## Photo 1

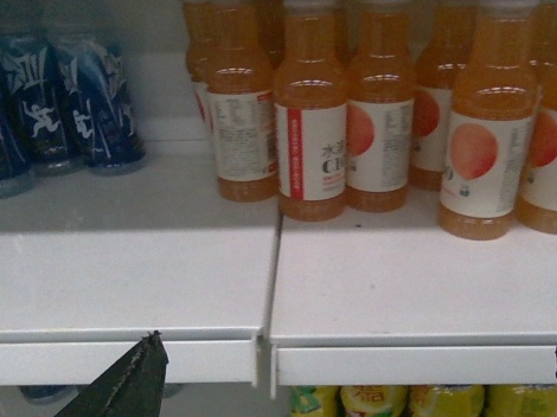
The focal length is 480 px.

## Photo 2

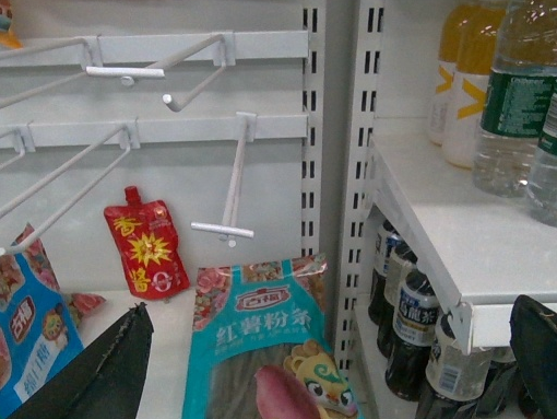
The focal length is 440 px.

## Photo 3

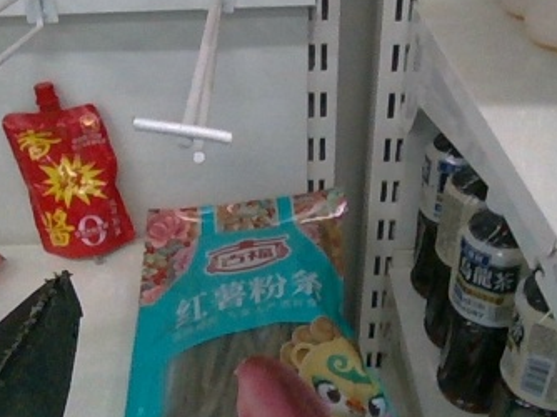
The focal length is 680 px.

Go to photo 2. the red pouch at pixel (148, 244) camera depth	63.9 cm
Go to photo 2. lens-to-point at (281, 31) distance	50.8 cm
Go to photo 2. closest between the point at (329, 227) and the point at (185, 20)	the point at (185, 20)
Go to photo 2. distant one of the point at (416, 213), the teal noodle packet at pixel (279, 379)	the teal noodle packet at pixel (279, 379)
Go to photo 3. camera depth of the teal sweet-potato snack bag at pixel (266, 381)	47.7 cm
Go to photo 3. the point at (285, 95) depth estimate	62.7 cm
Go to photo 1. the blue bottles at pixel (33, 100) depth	53.2 cm
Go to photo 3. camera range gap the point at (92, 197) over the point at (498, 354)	11.0 cm
